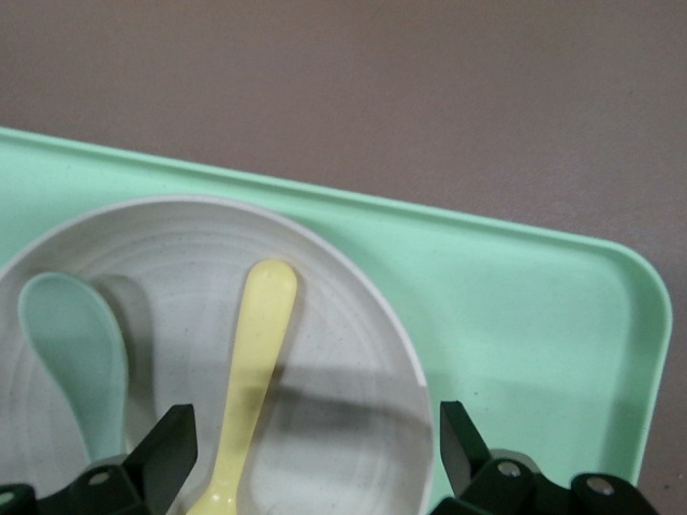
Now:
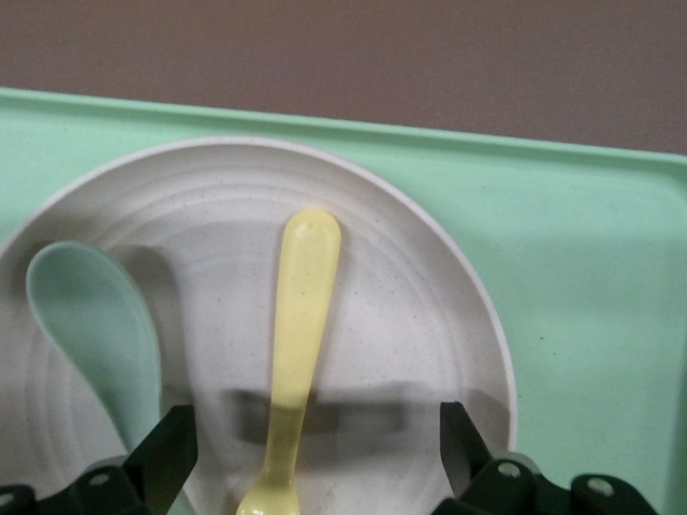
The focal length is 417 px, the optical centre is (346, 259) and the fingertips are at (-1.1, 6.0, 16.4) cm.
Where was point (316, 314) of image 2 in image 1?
[268, 354]
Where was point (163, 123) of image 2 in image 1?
[154, 171]
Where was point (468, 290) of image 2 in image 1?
[404, 346]
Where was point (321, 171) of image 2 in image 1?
[282, 230]
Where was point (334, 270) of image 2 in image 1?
[288, 316]
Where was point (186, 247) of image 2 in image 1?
[162, 280]
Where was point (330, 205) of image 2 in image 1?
[290, 258]
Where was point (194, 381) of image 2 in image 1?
[158, 400]
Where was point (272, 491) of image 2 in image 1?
[215, 504]
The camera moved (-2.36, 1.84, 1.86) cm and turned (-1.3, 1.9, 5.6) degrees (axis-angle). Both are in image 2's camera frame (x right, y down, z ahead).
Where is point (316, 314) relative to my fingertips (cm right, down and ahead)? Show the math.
In image 1: (268, 354)
Lens distortion: small
Without the rotation = (268, 354) rotated by (1.3, -1.9, -5.6) degrees = (263, 353)
Disparity in x = 263 − 316 = -53 px
Pixels from centre = 263 − 346 = -83 px
Depth = (focal length × move right − pixels from centre × move ahead) / disparity = (417 × (-2.36) − (-83) × 1.86) / (-53) = (-984.12 − (-154.38)) / (-53) = -829.74 / (-53) = 15.7 cm
Right of the camera = (x − centre x) × depth / focal length = (316 − 346) × 15.7 / 417 = -1.1 cm
Down from the camera = (y − centre y) × depth / focal length = (314 − 259) × 15.7 / 417 = 2.1 cm
Offset = (right, down, depth) − fingertips = (-1.1, 2.1, 15.7) − (-1.1, 6.0, 16.4) = (0.0, -3.9, -0.7) cm
Would the fingertips close on that exact spot? no
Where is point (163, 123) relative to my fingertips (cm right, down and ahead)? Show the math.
In image 1: (154, 171)
Lens distortion: small
Without the rotation = (154, 171) rotated by (1.3, -1.9, -5.6) degrees = (128, 180)
Disparity in y = 180 − 123 = 57 px
Pixels from centre = 180 − 259 = -79 px
Depth = (focal length × move down − pixels from centre × move ahead) / disparity = (417 × 1.84 − (-79) × 1.86) / 57 = (767.28 − (-146.94)) / 57 = 914.22 / 57 = 16.0 cm
Right of the camera = (x − centre x) × depth / focal length = (163 − 346) × 16.0 / 417 = -7.0 cm
Down from the camera = (y − centre y) × depth / focal length = (123 − 259) × 16.0 / 417 = -5.2 cm
Offset = (right, down, depth) − fingertips = (-7.0, -5.2, 16.0) − (-1.1, 6.0, 16.4) = (-5.9, -11.2, -0.4) cm
Would the fingertips close on that exact spot? no
